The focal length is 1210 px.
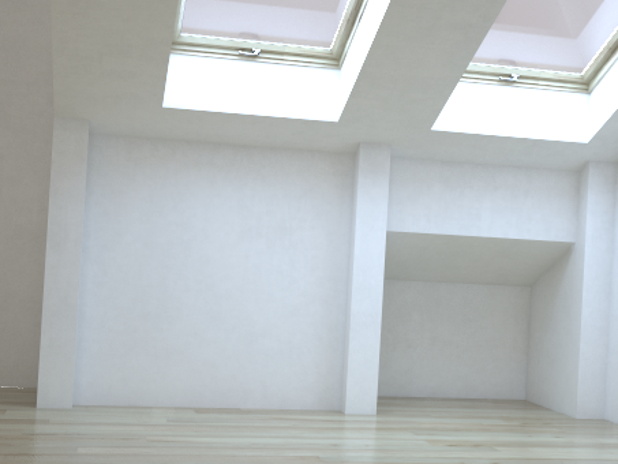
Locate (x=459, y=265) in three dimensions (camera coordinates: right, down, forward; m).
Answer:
(1.06, 0.24, 8.47)

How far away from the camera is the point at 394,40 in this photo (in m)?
6.54

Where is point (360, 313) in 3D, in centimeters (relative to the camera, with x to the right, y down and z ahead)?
(33, 51, 766)

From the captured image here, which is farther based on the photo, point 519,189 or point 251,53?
point 519,189

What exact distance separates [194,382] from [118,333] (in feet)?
1.83

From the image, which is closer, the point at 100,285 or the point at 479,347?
the point at 100,285

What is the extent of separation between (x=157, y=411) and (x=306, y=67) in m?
2.26

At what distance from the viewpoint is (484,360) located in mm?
8839

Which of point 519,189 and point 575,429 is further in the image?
point 519,189

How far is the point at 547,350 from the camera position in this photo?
27.8ft

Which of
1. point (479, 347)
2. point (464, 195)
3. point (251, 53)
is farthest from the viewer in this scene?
point (479, 347)

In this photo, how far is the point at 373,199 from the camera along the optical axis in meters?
7.68

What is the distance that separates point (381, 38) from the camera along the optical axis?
6523 mm

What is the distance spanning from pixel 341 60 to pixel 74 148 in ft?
5.49

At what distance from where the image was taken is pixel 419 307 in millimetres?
8766

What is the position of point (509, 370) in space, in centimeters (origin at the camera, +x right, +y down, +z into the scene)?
(149, 103, 887)

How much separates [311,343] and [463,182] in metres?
1.45

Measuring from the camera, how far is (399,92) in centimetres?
707

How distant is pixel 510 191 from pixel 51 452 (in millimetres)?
3605

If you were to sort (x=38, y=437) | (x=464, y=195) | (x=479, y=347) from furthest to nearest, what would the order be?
(x=479, y=347) > (x=464, y=195) > (x=38, y=437)

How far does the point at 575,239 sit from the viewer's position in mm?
8082

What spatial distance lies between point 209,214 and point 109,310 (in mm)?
841

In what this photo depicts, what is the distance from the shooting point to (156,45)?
661cm
